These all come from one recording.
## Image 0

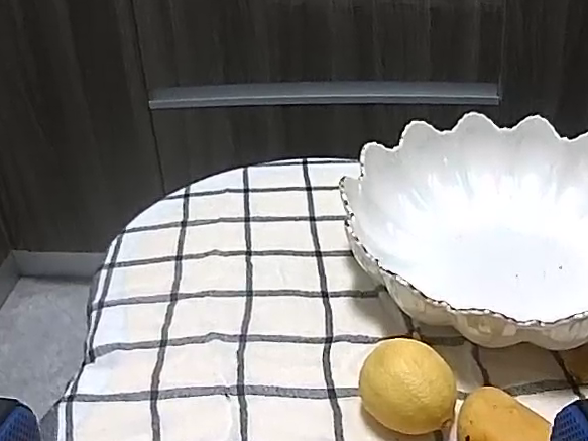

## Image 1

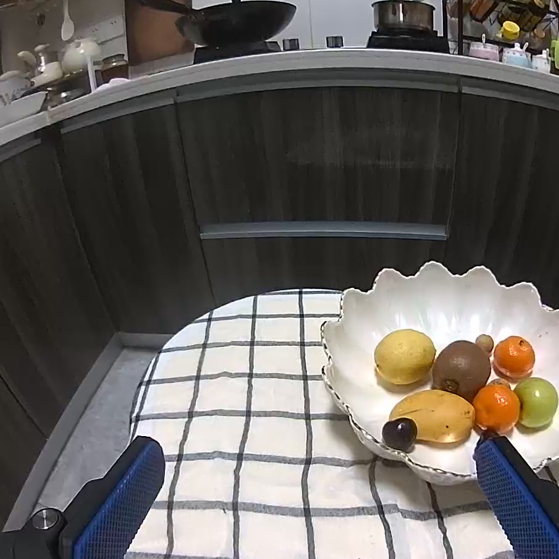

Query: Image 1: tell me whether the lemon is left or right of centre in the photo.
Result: right
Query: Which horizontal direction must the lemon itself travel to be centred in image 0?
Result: left
